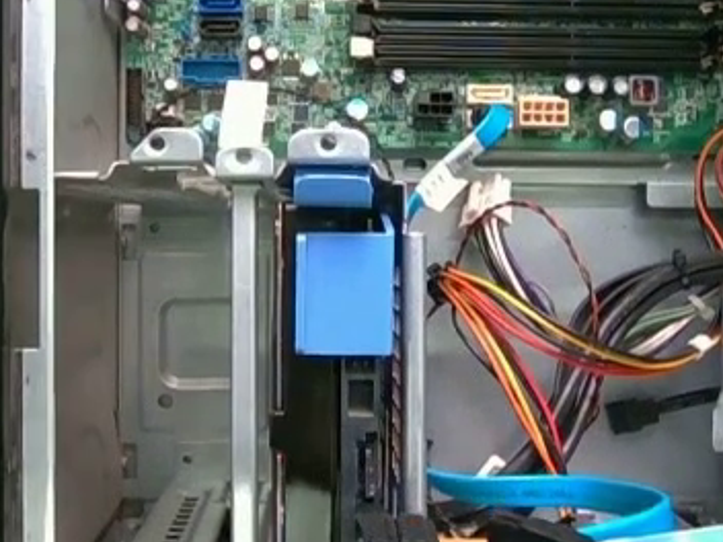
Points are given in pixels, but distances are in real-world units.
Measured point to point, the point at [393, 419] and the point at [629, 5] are 8.3 inches apart.
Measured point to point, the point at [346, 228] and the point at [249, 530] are 2.8 inches apart.
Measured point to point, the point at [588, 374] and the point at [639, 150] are 4.1 inches apart.
